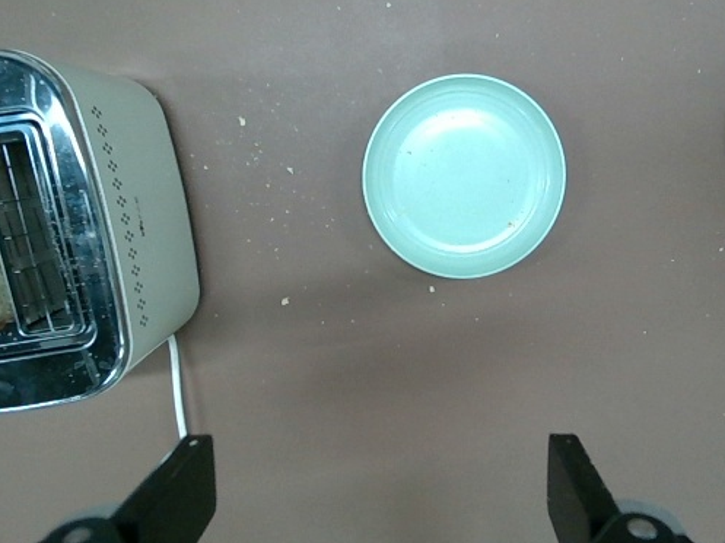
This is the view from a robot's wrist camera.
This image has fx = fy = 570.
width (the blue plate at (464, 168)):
19.8 cm
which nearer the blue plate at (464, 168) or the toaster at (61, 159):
the toaster
